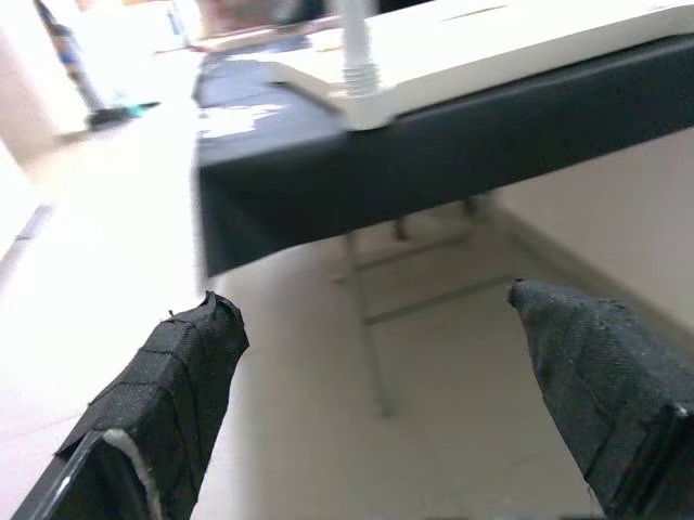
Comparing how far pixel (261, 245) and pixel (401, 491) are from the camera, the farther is pixel (401, 491).
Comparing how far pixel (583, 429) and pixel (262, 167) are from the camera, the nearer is pixel (583, 429).
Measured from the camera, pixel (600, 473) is 7.3 cm away.
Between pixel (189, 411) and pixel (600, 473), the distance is 6.9 cm.
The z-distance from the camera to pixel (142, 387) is 6.6 cm.
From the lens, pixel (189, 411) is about 7.4 cm away.
